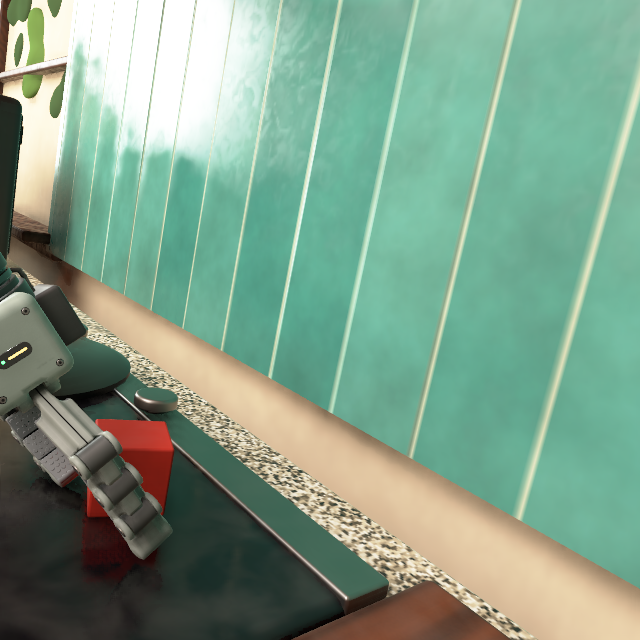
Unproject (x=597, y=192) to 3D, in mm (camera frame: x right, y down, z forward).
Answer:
(230, -106, 474)

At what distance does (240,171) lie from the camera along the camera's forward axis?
87.0 centimetres

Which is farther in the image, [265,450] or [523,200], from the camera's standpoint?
[265,450]

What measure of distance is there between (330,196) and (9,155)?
0.842m

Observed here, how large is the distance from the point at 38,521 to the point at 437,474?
0.423 meters

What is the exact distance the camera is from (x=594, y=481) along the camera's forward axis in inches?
18.42

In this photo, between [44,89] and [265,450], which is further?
[44,89]

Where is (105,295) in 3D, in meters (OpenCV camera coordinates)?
(-0.518, -0.059, 1.380)

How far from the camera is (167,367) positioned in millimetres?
1133

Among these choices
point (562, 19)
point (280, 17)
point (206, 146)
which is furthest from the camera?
point (206, 146)

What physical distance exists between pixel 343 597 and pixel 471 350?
0.288m

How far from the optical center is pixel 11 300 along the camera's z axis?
0.303m

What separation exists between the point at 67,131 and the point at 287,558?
4.648ft

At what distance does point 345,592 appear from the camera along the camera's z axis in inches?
13.62

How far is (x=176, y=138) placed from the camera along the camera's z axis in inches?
40.44

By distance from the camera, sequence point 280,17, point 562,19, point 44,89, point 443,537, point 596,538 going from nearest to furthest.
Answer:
point 596,538 < point 562,19 < point 443,537 < point 280,17 < point 44,89

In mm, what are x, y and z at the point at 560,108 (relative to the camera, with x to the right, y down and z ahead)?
(210, -185, 499)

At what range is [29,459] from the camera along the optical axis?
17.13 inches

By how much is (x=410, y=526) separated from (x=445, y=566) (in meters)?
0.059

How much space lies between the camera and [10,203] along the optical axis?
4.024ft

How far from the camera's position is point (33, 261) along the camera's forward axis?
183.1 centimetres

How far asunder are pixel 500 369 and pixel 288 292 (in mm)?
330

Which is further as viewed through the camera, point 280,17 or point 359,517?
point 280,17
